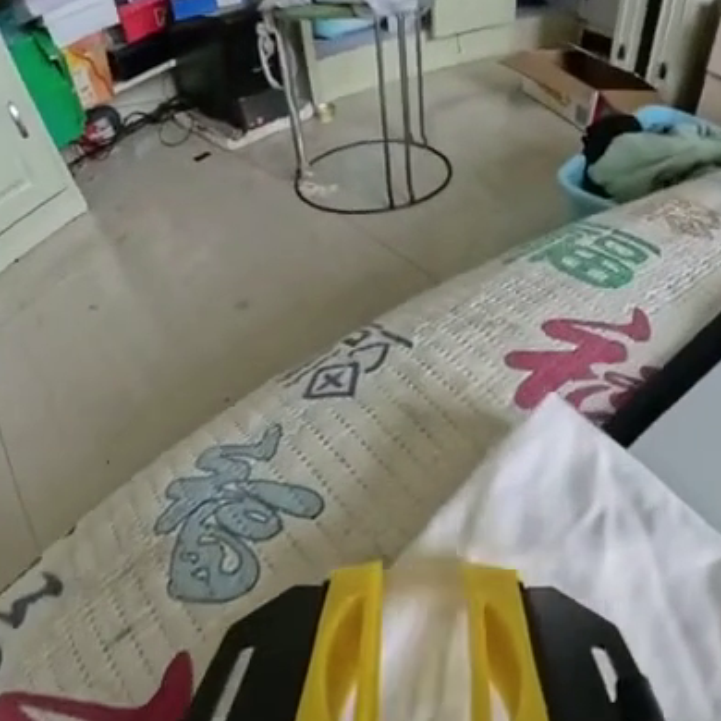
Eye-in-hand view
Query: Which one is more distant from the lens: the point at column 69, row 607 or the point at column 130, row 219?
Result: The point at column 130, row 219.
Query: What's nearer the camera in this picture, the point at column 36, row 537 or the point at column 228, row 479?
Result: The point at column 228, row 479.
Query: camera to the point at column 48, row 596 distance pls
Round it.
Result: 23cm.
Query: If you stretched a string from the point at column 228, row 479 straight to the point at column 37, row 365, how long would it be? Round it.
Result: 112cm.
